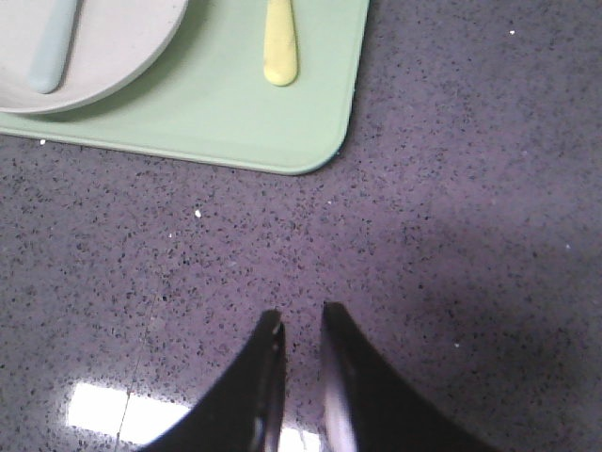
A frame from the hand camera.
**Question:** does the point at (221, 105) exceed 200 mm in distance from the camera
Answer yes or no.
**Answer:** Yes.

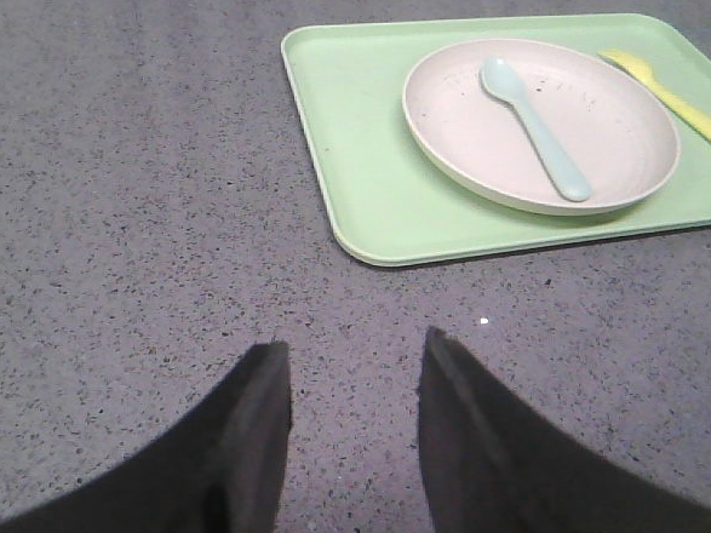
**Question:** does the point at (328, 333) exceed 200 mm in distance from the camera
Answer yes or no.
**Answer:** Yes.

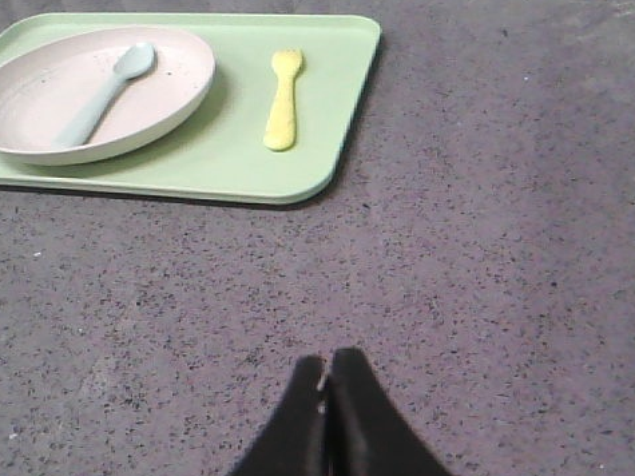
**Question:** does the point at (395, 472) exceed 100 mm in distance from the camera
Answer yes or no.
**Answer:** No.

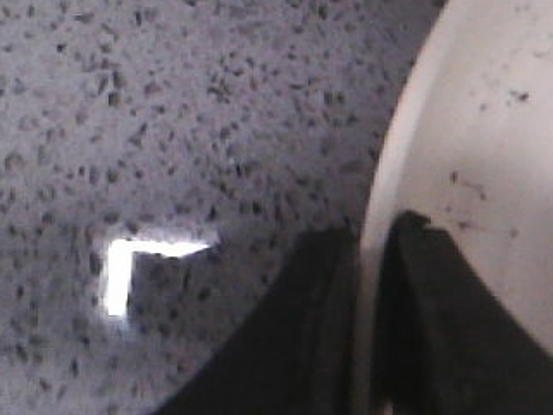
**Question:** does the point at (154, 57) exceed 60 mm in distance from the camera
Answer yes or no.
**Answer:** Yes.

